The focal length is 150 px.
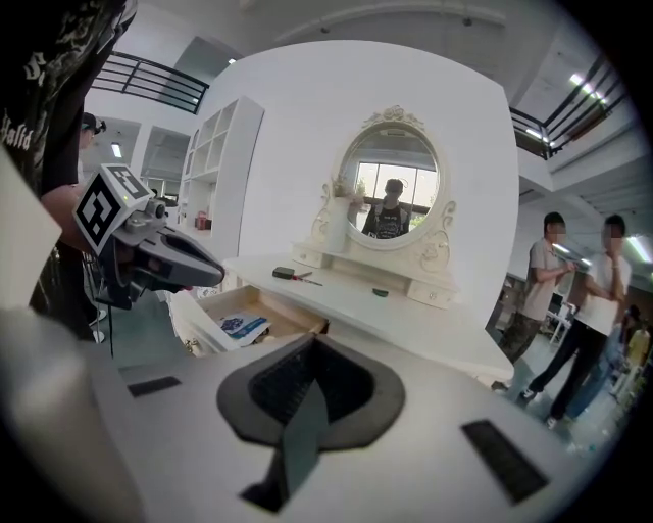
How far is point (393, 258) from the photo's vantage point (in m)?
0.648

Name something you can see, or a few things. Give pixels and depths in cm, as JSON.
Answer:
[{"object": "drawer", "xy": [297, 318], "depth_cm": 49.5}]

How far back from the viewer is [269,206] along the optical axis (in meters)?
1.003

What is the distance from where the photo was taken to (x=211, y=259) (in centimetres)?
17.8

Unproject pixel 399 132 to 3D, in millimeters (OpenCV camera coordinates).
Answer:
(388, -629, 567)

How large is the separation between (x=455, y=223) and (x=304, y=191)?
0.773 meters

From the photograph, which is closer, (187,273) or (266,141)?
(187,273)

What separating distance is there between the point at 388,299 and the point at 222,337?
1.565ft

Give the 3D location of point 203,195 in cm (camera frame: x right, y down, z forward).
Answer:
(-126.3, -72.2, 137.0)

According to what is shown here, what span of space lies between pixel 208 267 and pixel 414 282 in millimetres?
605

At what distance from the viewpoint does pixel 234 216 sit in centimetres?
111.4

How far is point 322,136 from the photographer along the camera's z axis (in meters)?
0.742

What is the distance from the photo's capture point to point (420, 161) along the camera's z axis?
553 mm

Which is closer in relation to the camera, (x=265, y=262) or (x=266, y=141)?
(x=265, y=262)

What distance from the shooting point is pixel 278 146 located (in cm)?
91.8

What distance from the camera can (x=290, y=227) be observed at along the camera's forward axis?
0.925 m

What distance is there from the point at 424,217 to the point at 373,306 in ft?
1.534

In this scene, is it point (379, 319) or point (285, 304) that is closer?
point (379, 319)
